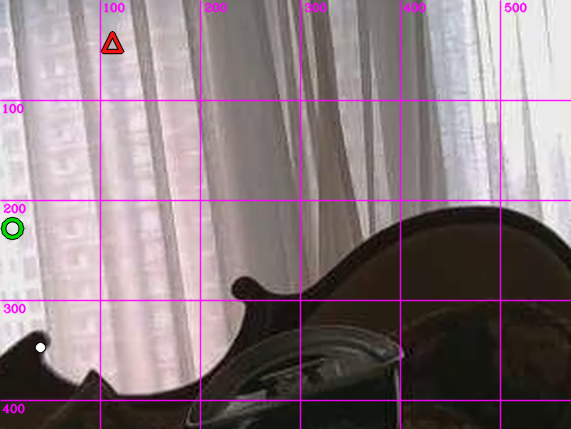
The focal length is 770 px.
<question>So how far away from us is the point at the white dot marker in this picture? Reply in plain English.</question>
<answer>Estimated at 1.88m.</answer>
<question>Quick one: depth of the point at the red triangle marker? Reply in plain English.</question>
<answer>Its depth is about 2.53m.</answer>
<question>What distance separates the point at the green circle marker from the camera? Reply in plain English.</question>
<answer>Approximately 2.50m.</answer>
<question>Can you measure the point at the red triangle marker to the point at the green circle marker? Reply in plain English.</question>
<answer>The distance is about 0.69m.</answer>
